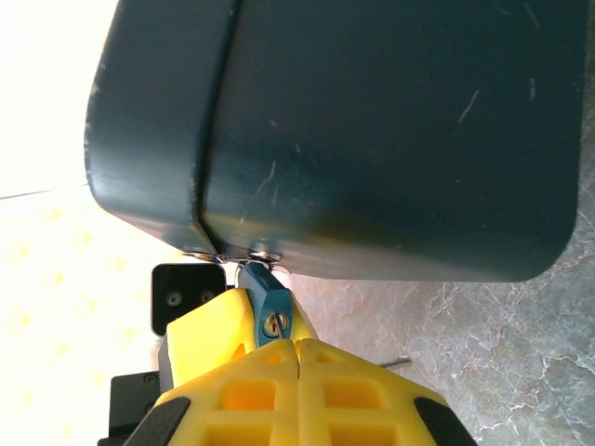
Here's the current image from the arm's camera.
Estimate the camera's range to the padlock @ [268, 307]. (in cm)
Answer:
11.2 cm
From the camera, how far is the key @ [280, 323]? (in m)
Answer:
0.114 m
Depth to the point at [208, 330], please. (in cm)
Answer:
12.1 cm
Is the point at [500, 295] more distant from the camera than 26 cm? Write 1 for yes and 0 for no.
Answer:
0
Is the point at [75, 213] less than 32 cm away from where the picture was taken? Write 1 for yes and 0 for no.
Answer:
0
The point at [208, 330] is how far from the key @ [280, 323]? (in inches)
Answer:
1.0 in
